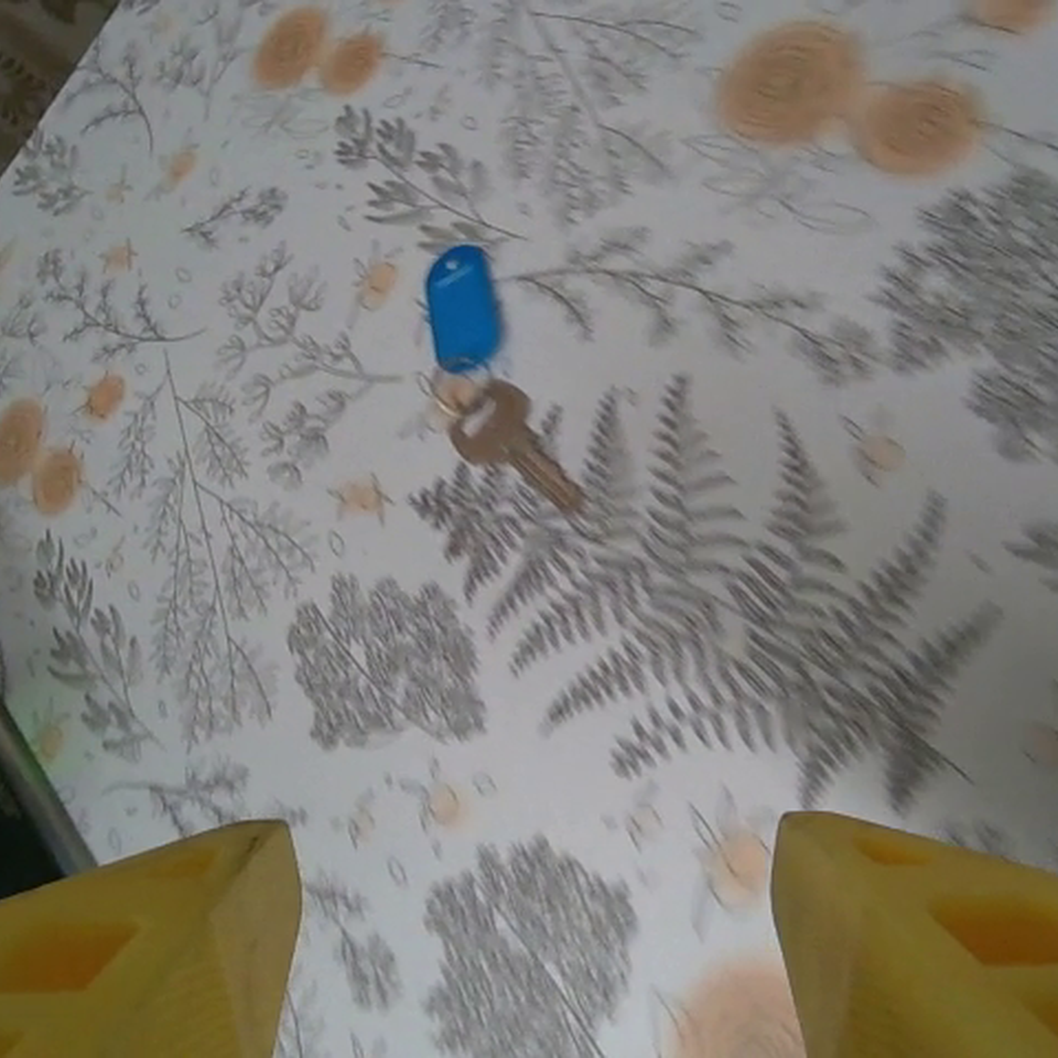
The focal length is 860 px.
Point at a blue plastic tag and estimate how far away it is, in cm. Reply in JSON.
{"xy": [461, 298], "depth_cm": 27.2}
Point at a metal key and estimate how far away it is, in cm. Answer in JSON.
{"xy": [490, 430], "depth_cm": 25.7}
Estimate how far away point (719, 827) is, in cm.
19.9
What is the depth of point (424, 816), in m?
0.23
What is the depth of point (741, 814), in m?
0.20
